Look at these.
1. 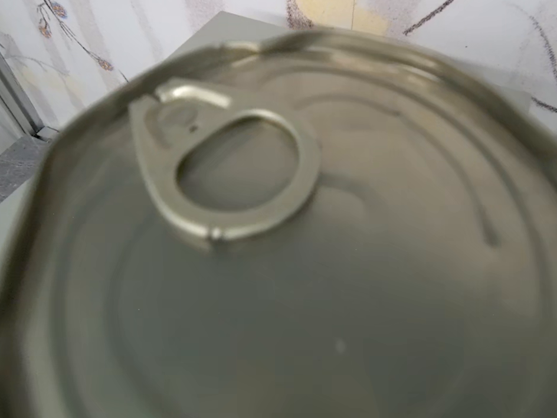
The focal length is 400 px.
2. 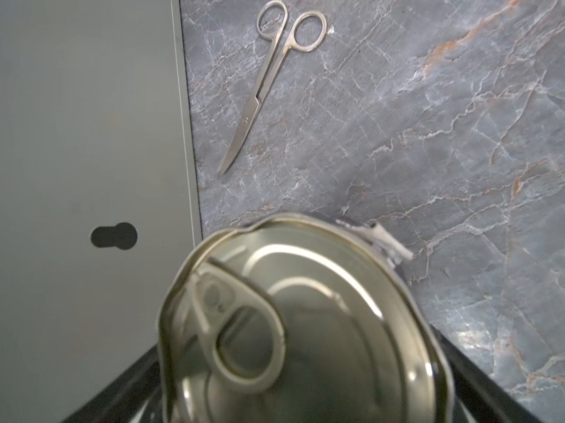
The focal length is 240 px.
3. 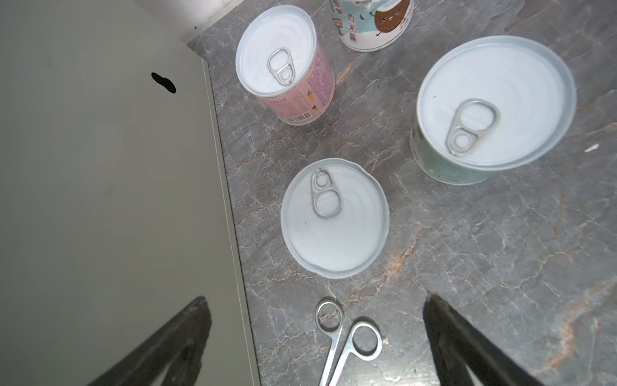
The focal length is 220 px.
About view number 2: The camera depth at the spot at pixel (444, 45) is 137 mm.
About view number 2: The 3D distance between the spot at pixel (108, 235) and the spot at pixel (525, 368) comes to 235 mm.
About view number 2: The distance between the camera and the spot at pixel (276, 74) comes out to 181 mm.
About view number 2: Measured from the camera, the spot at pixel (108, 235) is 143 mm away.
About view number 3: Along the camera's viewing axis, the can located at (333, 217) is 149 mm out.
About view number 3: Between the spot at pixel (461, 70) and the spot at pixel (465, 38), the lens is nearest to the spot at pixel (461, 70).
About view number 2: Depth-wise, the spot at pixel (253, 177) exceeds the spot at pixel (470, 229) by 57 mm.
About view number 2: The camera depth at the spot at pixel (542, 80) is 117 mm.
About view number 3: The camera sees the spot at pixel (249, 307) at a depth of 227 mm.
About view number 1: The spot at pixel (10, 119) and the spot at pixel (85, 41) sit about 307 mm from each other.
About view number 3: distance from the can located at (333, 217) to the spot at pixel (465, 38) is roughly 190 mm
